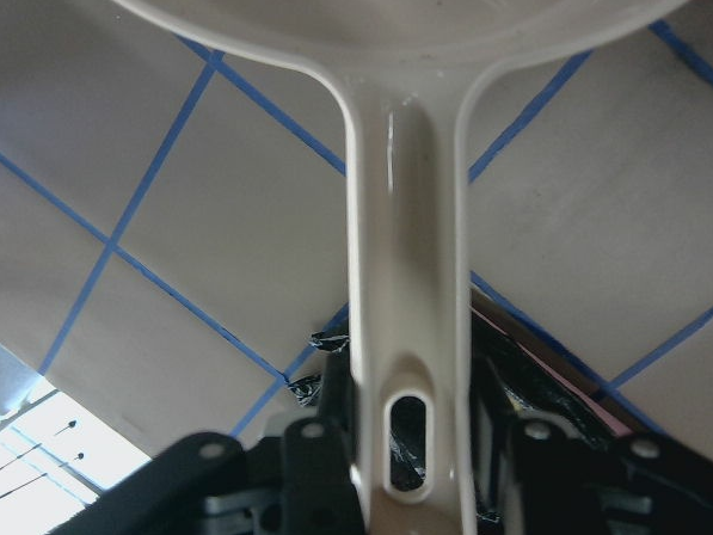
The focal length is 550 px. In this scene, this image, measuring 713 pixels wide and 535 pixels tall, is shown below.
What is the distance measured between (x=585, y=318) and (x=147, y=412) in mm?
487

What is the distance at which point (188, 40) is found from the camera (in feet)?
1.573

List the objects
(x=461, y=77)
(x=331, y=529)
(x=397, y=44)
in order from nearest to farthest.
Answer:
(x=331, y=529), (x=461, y=77), (x=397, y=44)

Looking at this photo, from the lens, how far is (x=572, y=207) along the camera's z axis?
1.491 feet

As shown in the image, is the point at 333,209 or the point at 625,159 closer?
the point at 625,159

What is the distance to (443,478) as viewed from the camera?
0.147 m

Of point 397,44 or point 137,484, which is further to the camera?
point 397,44

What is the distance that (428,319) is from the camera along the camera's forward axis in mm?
146

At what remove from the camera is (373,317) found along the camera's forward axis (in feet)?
0.476

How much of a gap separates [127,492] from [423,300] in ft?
0.271

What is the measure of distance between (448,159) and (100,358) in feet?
1.958

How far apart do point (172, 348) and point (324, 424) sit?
1.740 ft

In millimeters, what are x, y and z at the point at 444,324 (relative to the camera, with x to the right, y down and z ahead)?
(23, 15, 143)

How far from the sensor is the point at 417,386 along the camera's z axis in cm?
14.5

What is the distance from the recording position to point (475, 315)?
1.615 feet

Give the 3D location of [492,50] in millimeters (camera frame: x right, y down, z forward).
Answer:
(36, -57, 143)

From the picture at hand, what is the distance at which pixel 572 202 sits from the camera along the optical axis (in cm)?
45.3

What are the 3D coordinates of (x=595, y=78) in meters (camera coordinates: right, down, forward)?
(0.185, -0.147, 0.423)

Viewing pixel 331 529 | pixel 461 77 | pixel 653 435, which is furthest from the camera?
pixel 461 77

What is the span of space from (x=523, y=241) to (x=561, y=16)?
0.331 meters

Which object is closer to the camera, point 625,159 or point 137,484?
point 137,484

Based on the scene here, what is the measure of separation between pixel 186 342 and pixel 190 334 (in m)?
0.011

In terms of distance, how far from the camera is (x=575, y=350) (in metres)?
0.494
